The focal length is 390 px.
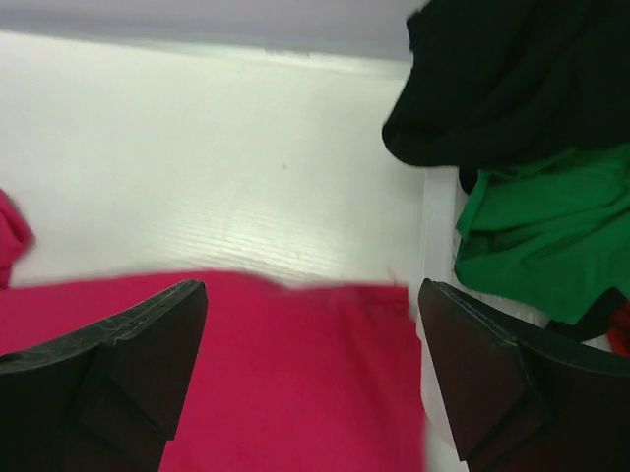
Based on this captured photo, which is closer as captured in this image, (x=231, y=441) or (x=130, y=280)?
(x=231, y=441)

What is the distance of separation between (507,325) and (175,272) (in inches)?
11.65

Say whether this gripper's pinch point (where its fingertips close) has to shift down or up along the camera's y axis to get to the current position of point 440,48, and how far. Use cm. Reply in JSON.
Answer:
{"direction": "up", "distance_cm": 11.4}

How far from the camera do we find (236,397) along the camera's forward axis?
30.9 centimetres

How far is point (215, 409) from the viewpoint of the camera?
1.018 ft

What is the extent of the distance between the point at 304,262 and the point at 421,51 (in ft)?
0.607

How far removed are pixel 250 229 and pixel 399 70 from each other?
0.191 meters

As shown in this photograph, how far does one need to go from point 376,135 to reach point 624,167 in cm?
17.9

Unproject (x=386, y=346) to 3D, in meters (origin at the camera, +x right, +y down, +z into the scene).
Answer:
(0.057, 0.088, 0.303)

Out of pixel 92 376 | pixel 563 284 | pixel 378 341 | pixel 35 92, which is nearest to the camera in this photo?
pixel 92 376

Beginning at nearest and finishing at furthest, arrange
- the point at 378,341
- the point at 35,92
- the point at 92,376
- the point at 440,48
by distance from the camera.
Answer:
the point at 92,376, the point at 440,48, the point at 378,341, the point at 35,92

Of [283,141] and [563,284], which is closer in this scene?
[563,284]

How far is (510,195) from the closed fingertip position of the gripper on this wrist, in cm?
15.3

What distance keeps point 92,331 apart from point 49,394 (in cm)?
3.1

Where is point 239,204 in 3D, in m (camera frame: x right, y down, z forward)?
(-0.064, -0.027, 0.340)

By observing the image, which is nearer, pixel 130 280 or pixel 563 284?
pixel 563 284

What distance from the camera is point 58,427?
64 millimetres

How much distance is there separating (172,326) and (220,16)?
0.295m

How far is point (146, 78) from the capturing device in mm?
361

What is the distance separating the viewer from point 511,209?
9.22 inches

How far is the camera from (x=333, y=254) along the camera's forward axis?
0.327 metres

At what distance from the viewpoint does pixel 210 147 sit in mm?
348

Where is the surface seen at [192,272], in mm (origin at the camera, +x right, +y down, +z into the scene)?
(-104, 33, 335)

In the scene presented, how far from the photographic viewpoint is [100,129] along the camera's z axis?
36.1 cm

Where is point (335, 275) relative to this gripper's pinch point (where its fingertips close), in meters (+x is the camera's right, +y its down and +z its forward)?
(0.021, 0.016, 0.176)

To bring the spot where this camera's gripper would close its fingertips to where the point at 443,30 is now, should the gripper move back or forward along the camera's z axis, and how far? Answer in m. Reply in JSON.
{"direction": "forward", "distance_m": 0.046}

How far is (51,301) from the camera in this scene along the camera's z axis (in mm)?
347
